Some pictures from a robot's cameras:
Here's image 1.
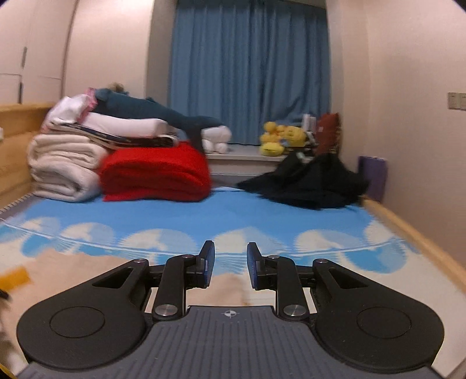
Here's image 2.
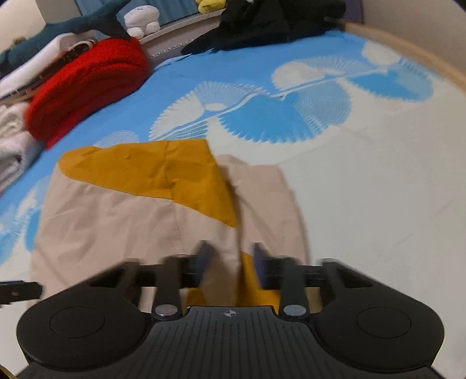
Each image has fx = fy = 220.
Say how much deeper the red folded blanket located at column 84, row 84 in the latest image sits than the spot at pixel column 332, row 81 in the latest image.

0.205 metres

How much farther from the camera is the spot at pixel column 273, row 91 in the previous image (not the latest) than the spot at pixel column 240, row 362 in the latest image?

1.957 metres

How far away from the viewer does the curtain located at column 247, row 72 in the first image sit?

1.898 metres

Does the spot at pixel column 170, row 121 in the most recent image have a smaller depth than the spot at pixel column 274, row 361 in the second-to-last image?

no

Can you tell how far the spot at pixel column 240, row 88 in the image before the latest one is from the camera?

1.965 metres

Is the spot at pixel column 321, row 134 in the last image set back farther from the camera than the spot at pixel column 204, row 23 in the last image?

no

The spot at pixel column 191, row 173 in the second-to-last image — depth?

0.991 metres

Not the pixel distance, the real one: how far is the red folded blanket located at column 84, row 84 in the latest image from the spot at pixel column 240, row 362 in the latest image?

0.873 metres

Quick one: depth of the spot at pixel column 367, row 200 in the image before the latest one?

0.941 metres

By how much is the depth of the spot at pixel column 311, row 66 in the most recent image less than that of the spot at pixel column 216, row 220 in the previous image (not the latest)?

0.413 metres

